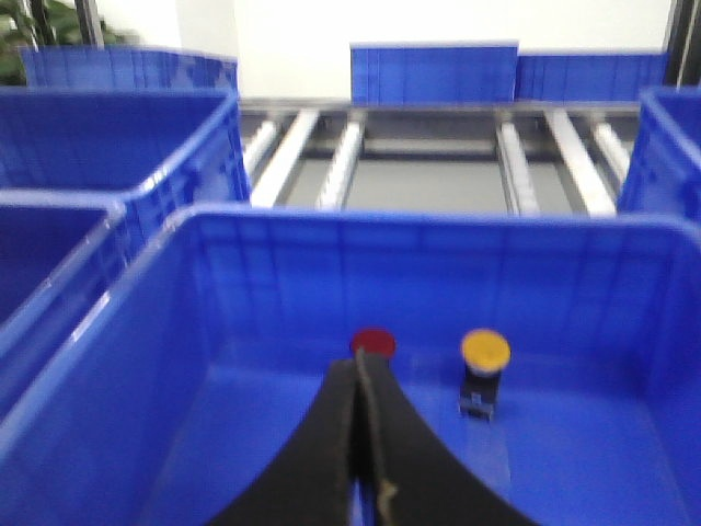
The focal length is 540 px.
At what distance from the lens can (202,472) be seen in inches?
17.35

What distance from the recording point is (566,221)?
0.44 meters

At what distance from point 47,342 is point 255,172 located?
2.089ft

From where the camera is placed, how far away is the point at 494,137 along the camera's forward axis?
110.0 centimetres

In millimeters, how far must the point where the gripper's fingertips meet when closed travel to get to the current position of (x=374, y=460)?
39

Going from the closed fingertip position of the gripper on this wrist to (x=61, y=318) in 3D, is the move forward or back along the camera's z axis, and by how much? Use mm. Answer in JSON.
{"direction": "forward", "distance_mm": 276}

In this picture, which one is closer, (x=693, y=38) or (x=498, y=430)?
(x=498, y=430)

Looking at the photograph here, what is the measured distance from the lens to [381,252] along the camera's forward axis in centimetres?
47.3

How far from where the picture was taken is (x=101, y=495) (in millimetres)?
359

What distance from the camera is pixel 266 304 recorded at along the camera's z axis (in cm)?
52.8

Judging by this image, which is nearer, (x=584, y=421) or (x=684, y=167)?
(x=584, y=421)

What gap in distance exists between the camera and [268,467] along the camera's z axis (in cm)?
7.5

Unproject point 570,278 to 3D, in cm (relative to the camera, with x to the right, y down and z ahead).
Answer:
(19.1, 2.4, 46.5)

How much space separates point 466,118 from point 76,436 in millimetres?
940

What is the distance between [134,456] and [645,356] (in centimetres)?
43.0

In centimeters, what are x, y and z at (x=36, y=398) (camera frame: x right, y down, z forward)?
(-17.4, 8.3, 30.5)

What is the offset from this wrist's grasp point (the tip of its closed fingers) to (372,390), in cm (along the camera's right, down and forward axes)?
(0.2, -0.7, -2.1)

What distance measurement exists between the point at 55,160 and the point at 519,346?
748mm

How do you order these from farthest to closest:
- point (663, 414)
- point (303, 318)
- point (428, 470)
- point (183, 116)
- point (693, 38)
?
point (693, 38), point (183, 116), point (303, 318), point (663, 414), point (428, 470)

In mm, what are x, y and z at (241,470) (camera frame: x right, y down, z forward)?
(-86, 179, 443)

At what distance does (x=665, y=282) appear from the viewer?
44.4cm

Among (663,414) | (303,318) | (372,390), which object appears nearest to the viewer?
(372,390)

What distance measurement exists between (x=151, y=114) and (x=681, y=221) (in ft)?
2.23

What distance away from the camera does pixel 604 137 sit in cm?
100.8

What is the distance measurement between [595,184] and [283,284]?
533 millimetres

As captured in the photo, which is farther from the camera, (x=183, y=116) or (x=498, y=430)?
(x=183, y=116)

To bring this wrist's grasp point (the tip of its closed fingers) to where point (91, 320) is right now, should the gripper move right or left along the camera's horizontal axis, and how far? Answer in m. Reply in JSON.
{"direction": "left", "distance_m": 0.172}
